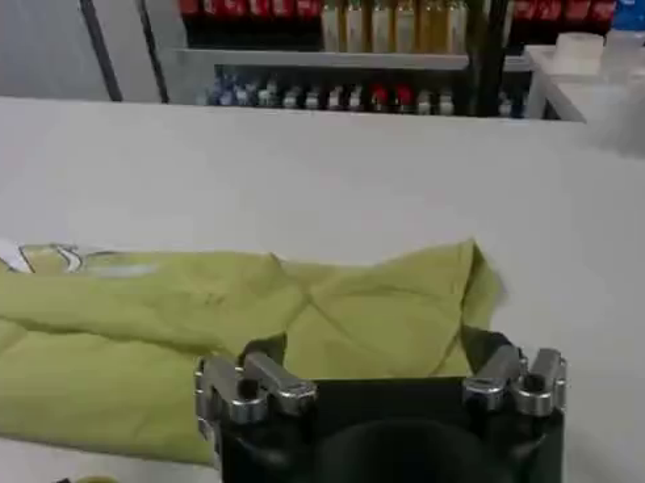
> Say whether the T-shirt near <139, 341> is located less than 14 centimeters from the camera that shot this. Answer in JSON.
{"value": false}
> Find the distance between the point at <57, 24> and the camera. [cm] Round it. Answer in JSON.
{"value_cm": 202}
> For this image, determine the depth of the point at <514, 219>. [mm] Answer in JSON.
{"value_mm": 403}
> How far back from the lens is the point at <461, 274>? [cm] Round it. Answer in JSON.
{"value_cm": 33}
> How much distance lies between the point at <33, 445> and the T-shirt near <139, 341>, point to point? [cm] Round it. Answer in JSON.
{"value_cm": 8}
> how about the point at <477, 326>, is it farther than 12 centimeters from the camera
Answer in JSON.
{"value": true}
